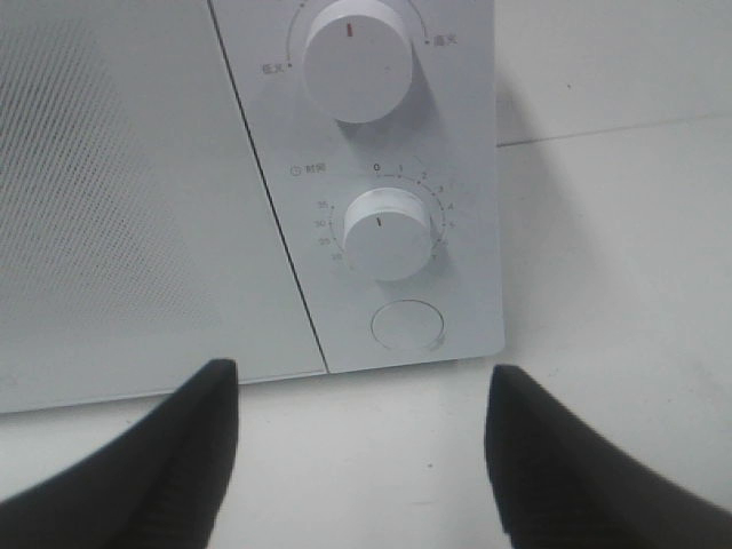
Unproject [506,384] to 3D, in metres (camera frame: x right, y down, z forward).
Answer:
(0.026, 0.025, 0.109)

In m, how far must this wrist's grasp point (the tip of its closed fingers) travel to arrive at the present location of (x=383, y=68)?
0.111

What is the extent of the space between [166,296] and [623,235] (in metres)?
0.281

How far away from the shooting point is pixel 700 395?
270mm

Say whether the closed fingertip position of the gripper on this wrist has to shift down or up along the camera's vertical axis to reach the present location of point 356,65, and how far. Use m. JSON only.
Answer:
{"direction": "up", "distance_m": 0.092}

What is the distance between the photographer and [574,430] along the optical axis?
9.3cm

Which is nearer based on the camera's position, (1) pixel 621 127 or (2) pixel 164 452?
(2) pixel 164 452

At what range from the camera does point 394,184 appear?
0.227 m

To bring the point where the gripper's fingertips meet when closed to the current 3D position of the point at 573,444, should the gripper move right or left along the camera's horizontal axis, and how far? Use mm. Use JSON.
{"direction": "right", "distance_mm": 31}

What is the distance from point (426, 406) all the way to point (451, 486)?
4.5 cm

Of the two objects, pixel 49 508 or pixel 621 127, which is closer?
pixel 49 508

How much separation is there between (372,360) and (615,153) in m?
0.280

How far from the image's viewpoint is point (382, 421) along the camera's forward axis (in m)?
0.288

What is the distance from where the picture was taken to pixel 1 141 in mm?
215

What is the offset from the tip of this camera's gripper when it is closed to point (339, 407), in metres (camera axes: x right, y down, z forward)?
(-0.015, 0.049, 0.178)

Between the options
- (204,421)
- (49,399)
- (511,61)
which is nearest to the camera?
(204,421)

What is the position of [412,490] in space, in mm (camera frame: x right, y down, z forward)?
(20, 106, 257)

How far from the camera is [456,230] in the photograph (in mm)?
241

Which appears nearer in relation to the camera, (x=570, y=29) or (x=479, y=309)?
(x=479, y=309)

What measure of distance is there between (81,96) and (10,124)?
0.030 metres

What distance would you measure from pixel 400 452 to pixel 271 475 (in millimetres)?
63

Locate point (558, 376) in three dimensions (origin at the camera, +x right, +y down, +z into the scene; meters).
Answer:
(0.097, 0.063, 0.292)

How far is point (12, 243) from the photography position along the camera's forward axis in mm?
243

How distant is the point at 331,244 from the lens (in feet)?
0.801

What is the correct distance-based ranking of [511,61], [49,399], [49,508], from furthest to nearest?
[511,61] → [49,399] → [49,508]

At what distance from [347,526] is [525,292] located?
16.9 centimetres

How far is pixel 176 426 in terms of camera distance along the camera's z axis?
0.283 ft
